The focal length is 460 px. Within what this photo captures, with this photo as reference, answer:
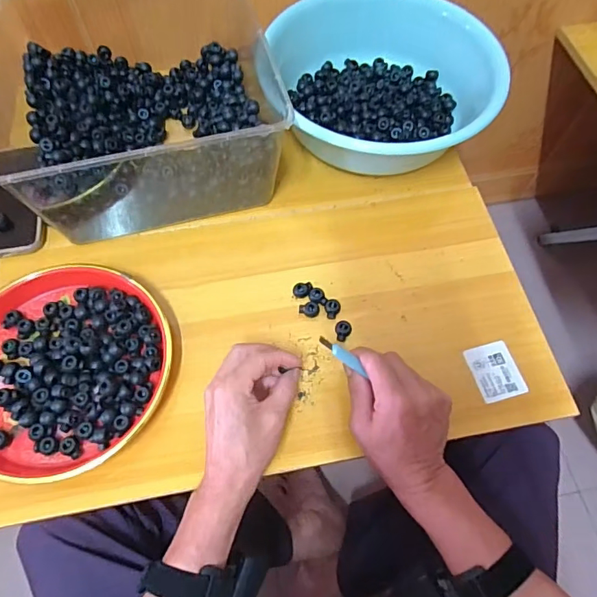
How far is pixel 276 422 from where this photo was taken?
406 mm

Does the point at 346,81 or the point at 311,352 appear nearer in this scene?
the point at 311,352

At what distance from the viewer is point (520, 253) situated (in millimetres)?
1088

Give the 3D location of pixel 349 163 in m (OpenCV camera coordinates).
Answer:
(0.063, -0.168, 0.572)

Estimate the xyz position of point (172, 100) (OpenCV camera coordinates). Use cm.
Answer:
(-16.8, -26.5, 61.0)

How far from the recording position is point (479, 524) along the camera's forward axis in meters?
0.385

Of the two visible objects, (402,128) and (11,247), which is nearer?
(11,247)

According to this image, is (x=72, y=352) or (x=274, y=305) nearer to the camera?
(x=72, y=352)

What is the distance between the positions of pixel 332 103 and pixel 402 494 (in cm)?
47.0

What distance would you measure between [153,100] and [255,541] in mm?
637

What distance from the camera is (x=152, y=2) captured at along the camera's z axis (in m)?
0.573

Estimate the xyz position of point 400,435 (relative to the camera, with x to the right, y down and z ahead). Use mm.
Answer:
(87, 117, 396)

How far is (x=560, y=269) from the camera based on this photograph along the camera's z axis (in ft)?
3.453

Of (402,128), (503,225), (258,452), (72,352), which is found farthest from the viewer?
(503,225)

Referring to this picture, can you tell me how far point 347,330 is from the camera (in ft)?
1.627

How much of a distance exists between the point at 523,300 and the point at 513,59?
0.434 m

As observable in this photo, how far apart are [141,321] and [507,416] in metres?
0.389

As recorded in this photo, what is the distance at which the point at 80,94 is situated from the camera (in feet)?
1.842

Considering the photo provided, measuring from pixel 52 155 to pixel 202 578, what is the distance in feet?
1.492

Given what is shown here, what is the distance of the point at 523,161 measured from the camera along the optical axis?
3.185 ft

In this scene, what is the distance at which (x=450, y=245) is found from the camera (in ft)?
1.794

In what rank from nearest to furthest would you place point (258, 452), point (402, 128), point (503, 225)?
point (258, 452), point (402, 128), point (503, 225)

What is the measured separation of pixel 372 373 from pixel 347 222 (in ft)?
0.728
